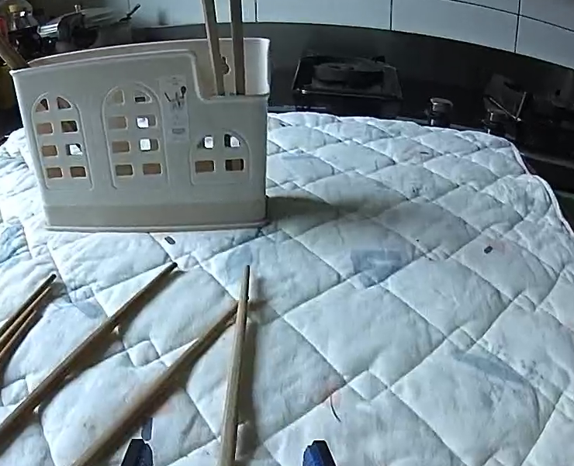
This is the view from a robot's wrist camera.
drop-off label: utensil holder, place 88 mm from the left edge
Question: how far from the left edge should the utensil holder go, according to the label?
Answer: 88 mm

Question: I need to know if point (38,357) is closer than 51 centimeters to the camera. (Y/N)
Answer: Y

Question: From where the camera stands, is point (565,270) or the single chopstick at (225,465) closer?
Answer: the single chopstick at (225,465)

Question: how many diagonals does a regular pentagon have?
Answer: a regular pentagon has five diagonals.

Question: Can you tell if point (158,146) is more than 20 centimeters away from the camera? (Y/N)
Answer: Y

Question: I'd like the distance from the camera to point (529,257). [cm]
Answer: 37.2 centimeters

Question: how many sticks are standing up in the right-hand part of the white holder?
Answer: two sticks

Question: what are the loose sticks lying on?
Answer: a white quilted cloth

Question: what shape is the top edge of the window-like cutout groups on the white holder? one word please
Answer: arched

